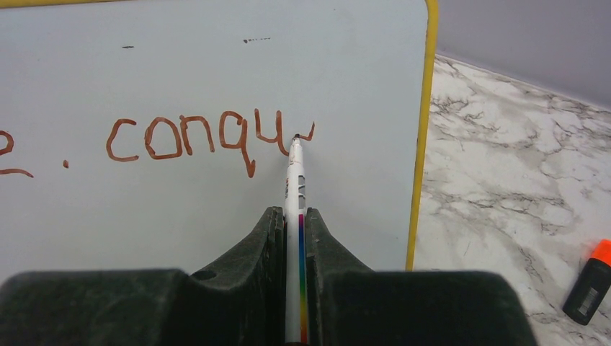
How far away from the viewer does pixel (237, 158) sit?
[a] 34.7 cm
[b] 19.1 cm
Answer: [b]
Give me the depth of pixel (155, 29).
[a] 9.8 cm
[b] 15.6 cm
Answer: [b]
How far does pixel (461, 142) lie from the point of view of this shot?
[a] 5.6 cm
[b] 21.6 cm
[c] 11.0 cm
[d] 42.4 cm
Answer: [d]
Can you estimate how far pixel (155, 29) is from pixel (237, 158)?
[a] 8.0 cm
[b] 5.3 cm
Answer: [a]
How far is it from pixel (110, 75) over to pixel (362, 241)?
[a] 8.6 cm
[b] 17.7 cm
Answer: [b]
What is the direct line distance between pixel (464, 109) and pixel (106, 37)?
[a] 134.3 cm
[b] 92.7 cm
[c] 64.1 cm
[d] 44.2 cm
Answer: [d]
